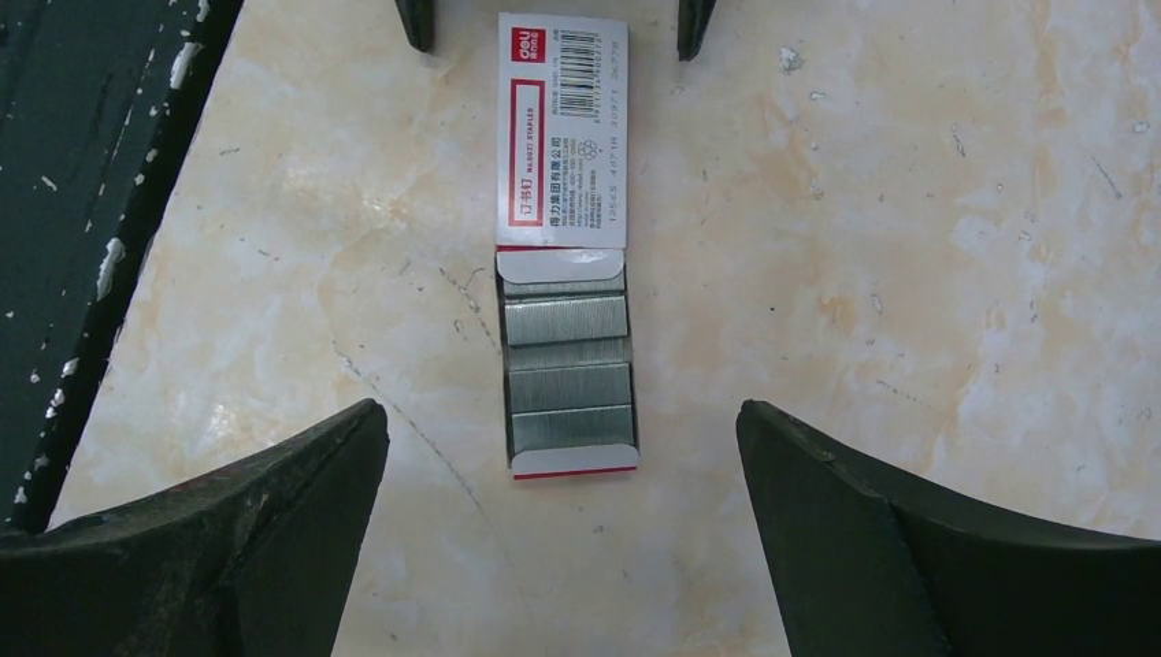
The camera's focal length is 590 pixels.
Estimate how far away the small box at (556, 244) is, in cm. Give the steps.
Real size ≈ 3.8 cm
Endpoints: (496, 246), (625, 243)
Apparent size = √((625 - 496)² + (246 - 243)²) = 129 px
Depth = focal length · real size / apparent size = 590 · 3.8 / 129 = 17.4 cm
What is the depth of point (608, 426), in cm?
17.9
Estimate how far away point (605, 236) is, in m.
0.18
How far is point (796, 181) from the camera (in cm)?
19.3
